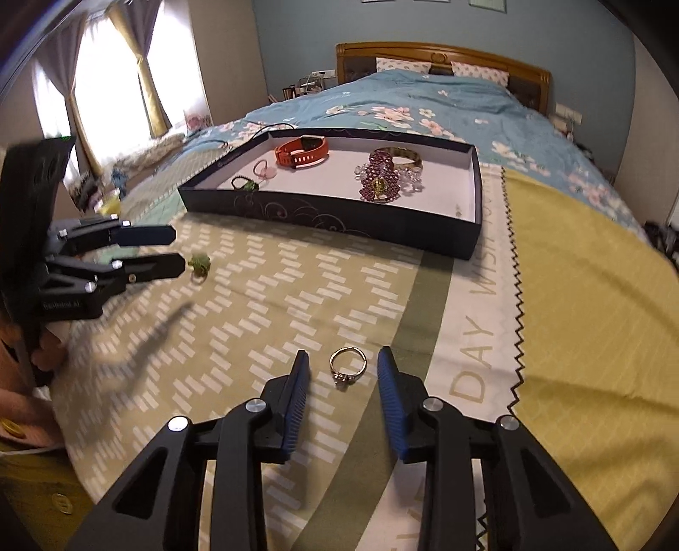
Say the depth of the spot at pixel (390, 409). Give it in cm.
The spot at pixel (390, 409) sits about 9.0 centimetres away.

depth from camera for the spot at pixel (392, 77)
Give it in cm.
I'd say 134.1 centimetres.

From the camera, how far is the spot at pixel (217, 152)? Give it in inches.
Somewhere near 15.4 inches.

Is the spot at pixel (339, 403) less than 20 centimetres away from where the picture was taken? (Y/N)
Y

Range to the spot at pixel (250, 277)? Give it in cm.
That's 17.4 centimetres.

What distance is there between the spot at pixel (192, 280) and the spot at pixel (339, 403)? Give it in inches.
It comes to 5.7 inches.

